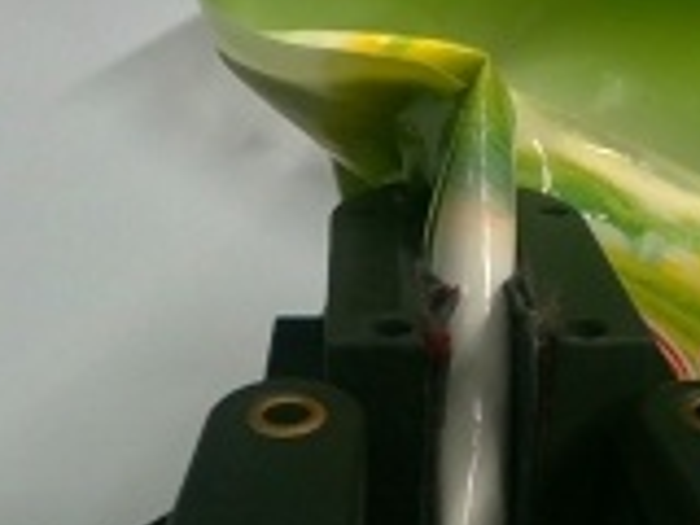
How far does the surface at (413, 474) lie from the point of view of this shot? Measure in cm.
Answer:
Measured from the camera, the surface at (413, 474) is 8.0cm away.
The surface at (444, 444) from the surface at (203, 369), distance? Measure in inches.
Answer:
The direct distance between the surface at (444, 444) and the surface at (203, 369) works out to 8.9in.
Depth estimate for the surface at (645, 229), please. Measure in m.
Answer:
In camera coordinates, the surface at (645, 229) has a depth of 0.132m.
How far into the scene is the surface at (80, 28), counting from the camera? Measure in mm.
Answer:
Relative to the camera, the surface at (80, 28) sits at a depth of 421mm.
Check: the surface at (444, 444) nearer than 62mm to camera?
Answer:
no
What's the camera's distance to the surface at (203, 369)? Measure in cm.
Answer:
The camera is separated from the surface at (203, 369) by 30.5cm.
